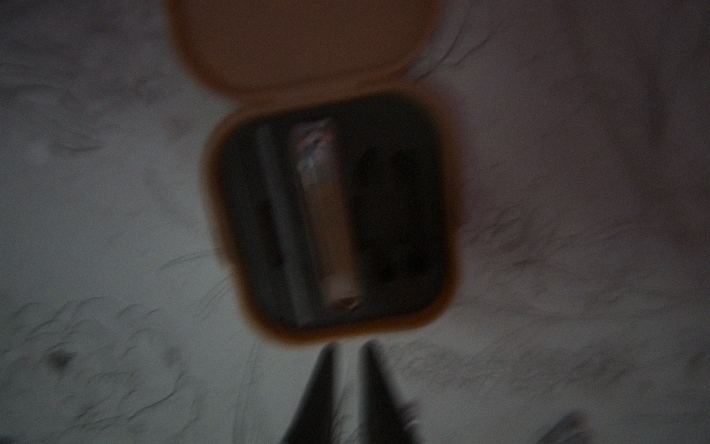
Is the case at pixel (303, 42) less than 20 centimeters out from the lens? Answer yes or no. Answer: Yes
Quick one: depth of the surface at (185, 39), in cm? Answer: 10.9 centimeters
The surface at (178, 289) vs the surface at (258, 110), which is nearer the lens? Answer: The surface at (258, 110)
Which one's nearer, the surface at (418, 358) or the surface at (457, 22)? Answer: The surface at (457, 22)
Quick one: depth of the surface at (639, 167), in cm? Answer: 12.4 centimeters
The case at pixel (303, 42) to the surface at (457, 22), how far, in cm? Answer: 6.9 centimeters
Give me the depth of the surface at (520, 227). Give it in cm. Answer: 13.1 centimeters
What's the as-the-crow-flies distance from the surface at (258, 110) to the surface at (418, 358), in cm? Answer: 15.1 centimeters
